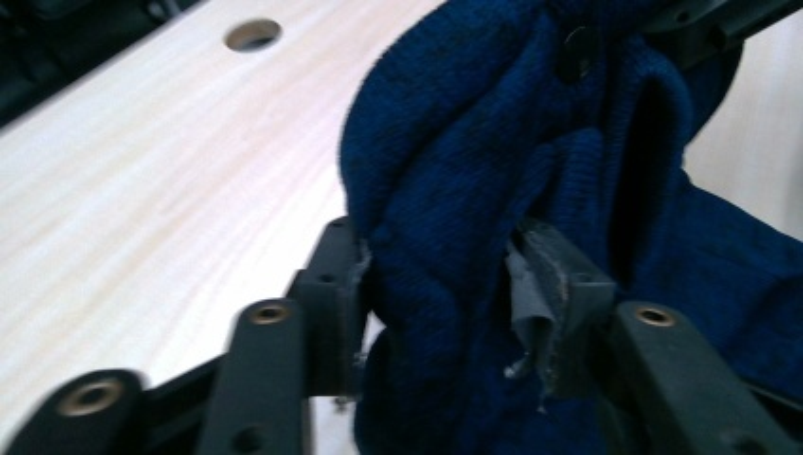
the dark blue knit hat observed depth (meters): 0.081
the dark button maximum length (meters): 0.013
the dark blue knit hat at (x=495, y=135) / the dark button at (x=580, y=52) distance (meters): 0.030
